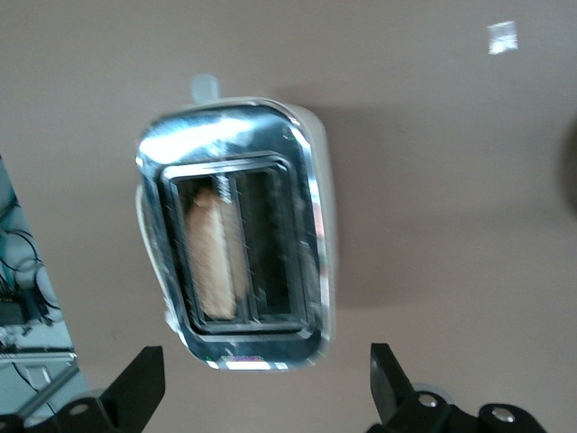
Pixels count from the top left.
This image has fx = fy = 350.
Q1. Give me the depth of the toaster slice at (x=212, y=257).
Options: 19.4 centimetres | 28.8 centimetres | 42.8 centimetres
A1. 28.8 centimetres

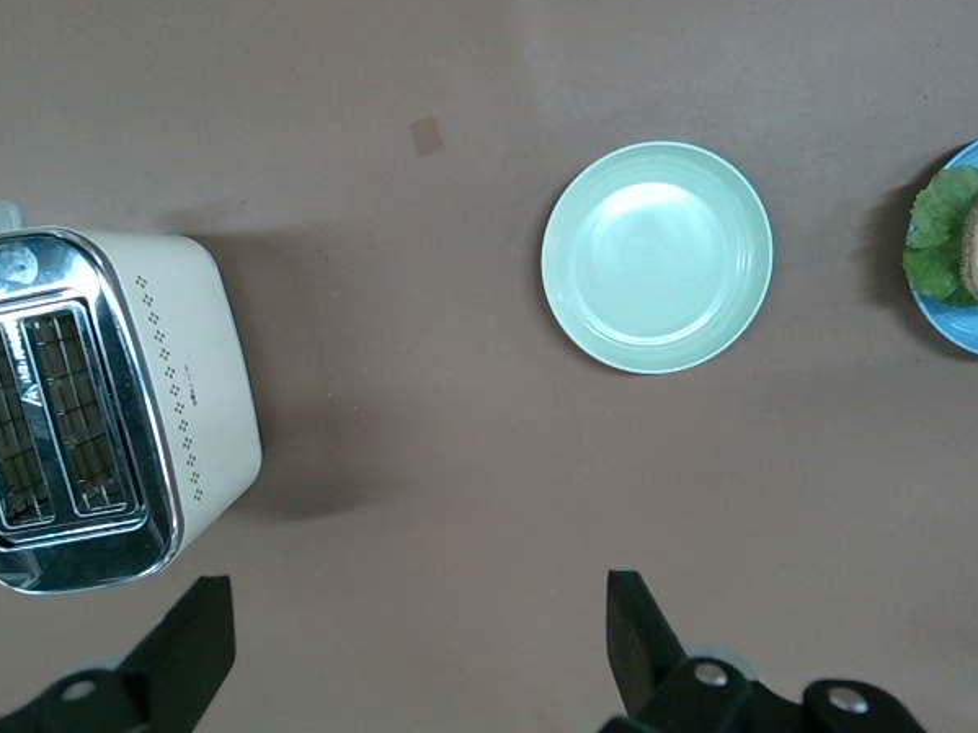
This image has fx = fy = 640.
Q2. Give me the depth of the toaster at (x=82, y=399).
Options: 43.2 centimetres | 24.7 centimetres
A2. 43.2 centimetres

